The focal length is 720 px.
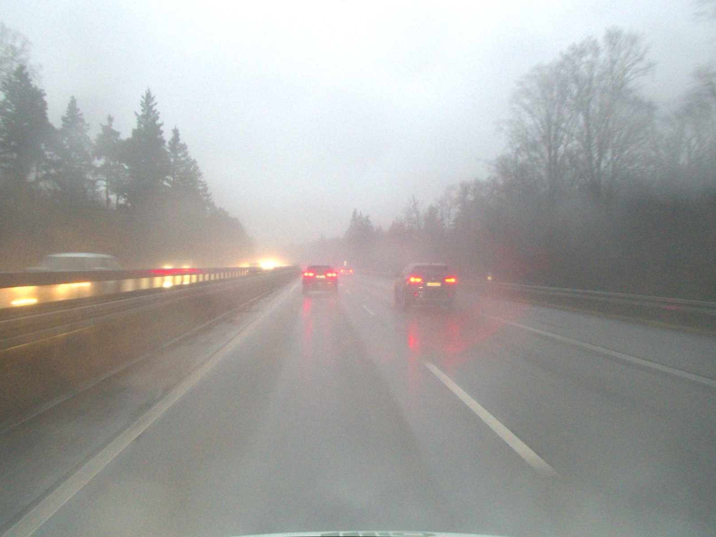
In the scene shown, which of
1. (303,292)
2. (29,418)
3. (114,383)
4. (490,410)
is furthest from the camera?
(303,292)

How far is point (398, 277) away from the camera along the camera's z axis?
80.3ft

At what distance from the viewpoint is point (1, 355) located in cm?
867

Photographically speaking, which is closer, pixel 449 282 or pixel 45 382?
pixel 45 382

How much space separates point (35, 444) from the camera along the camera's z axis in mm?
6186

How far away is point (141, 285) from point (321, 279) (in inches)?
825

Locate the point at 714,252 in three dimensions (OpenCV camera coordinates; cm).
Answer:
(1265, -55, 2596)

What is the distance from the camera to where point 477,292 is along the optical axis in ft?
80.4

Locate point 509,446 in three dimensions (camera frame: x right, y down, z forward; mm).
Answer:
(1330, 1495, 6409)

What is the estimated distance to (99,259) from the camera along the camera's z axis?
22913 millimetres

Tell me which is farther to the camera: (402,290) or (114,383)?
(402,290)

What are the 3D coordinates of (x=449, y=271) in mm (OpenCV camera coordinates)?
(3093, 115, 24526)

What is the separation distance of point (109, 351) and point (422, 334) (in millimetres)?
15203

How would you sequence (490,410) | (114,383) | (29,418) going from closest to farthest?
(29,418)
(490,410)
(114,383)

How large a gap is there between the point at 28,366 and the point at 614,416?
7.29 m

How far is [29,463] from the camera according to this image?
5536 millimetres

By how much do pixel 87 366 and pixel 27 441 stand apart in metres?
2.26

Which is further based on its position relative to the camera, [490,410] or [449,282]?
[449,282]

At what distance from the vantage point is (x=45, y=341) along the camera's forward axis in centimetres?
1027

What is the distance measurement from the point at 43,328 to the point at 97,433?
3.45 metres

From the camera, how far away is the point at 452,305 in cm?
2463

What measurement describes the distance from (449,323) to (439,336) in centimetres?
54

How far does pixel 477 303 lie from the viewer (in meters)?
24.5
